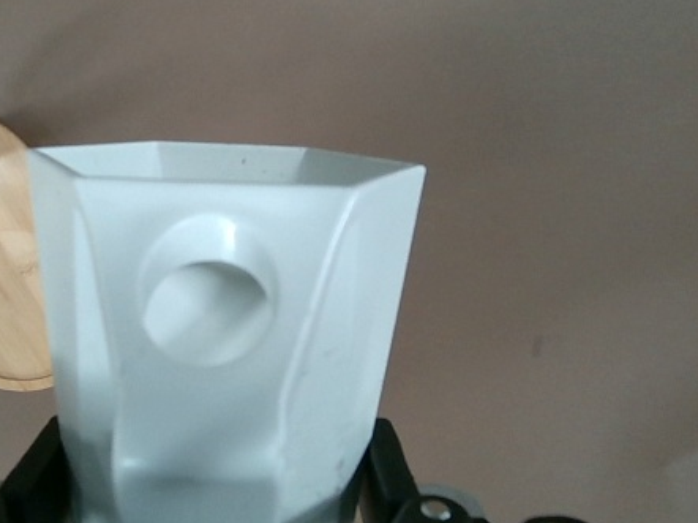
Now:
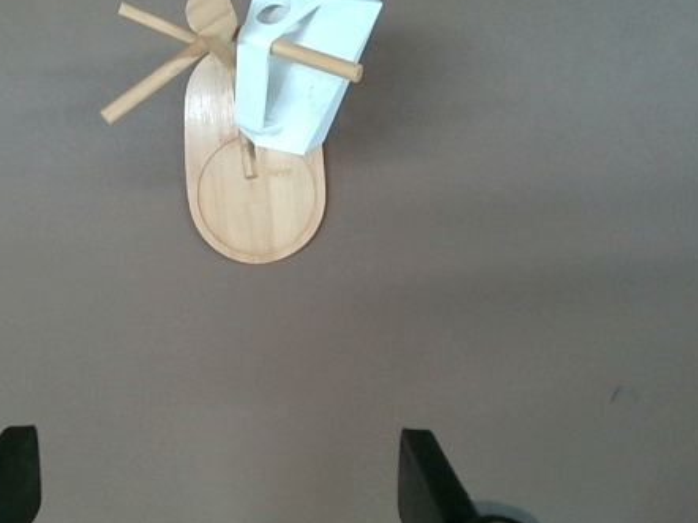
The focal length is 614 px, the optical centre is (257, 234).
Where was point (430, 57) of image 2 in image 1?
[156, 46]
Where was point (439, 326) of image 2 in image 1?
hidden
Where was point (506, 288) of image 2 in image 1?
hidden
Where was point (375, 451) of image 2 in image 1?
hidden
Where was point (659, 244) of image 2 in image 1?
[522, 162]
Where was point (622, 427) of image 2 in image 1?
[557, 377]
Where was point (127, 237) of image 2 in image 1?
out of view
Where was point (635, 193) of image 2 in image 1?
[474, 114]
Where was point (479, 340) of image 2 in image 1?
hidden
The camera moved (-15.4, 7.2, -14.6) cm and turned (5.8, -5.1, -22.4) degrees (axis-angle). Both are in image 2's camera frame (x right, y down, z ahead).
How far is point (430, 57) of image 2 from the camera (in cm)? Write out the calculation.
Same point in image 1: (156, 46)
Lens distortion: small
With the camera's turn undone = (156, 46) rotated by (-5.8, 5.1, 22.4) degrees = (277, 99)
Parallax in x = 277 − 430 = -153 px
Pixels from centre = 277 − 257 = 20 px
Depth = (focal length × move right − pixels from centre × move ahead) / parallax = (614 × (-15.4) − 20 × (-14.6)) / (-153) = (-9455.6 − (-292)) / (-153) = -9163.6 / (-153) = 59.9 cm
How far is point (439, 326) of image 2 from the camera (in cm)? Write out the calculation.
Same point in image 1: hidden, so can't triangulate
Depth by eye ≈ 63.2 cm
